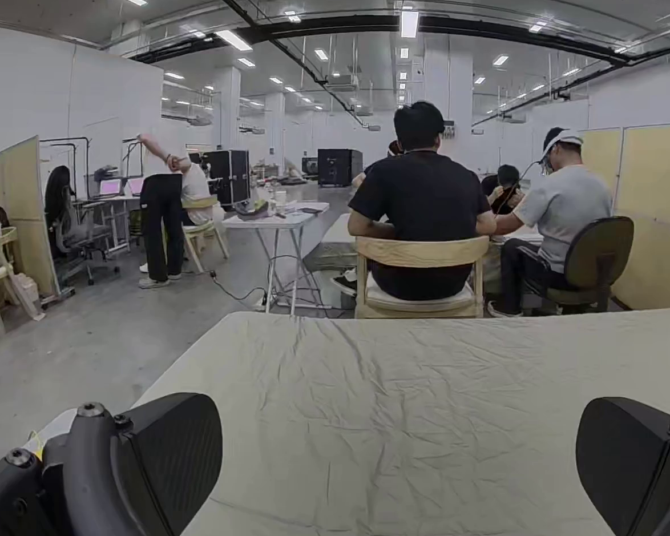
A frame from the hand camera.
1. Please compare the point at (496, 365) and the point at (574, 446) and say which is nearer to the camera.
point at (574, 446)
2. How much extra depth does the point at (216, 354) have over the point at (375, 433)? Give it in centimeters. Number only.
28.2
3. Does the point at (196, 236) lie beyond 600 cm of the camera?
no
